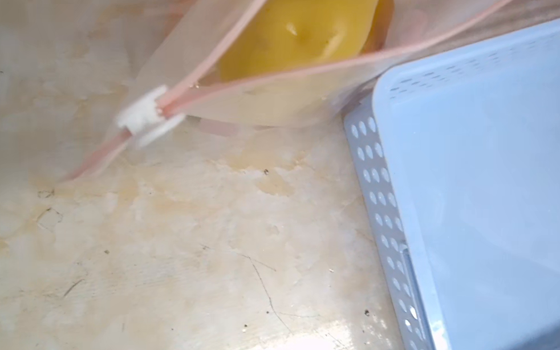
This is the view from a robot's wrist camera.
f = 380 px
The spot at pixel <143, 220> sits 254 mm from the camera.
Straight-line distance, the spot at pixel <370, 220> to the spot at pixel <43, 145>: 226 mm.
The distance from the camera to the spot at pixel <165, 342> is 252 mm.
In camera coordinates, the spot at pixel <74, 267> has a depth of 243 mm.
